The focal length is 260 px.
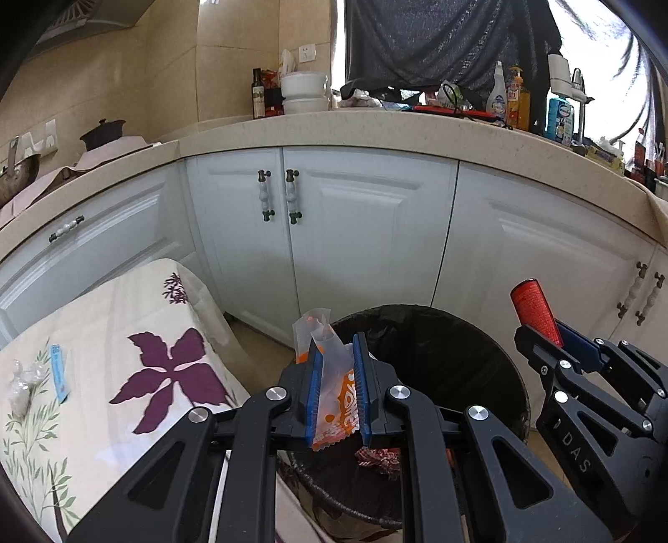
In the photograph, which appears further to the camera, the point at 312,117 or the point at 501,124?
the point at 501,124

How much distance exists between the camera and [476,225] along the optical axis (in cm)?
36.9

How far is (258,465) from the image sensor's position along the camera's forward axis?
1.79 inches

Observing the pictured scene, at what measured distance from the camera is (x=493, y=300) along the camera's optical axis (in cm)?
41.6

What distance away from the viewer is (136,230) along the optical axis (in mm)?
554

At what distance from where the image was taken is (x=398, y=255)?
0.48 m

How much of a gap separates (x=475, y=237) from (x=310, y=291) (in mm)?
415

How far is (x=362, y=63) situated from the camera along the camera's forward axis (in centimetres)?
77.2

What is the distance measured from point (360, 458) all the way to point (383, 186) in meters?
0.42

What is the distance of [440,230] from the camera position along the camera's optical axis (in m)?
0.41

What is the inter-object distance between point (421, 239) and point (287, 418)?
0.42 metres

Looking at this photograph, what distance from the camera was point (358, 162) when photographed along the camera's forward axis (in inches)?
16.17

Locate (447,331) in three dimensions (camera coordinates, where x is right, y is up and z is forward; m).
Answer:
(0.151, -0.070, 0.324)

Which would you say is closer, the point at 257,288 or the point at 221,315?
the point at 221,315

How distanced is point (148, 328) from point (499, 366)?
40.1 centimetres

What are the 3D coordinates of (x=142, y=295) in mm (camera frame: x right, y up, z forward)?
(-244, -19, 252)

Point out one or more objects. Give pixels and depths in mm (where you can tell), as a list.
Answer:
- blue packet [58,371]
- black-lined trash bin [493,359]: 269 mm
- floral cloth [125,376]
- red bottle [536,311]: 123 mm
- orange-and-clear snack wrapper [334,393]
- cluttered counter [417,129]: 312 mm
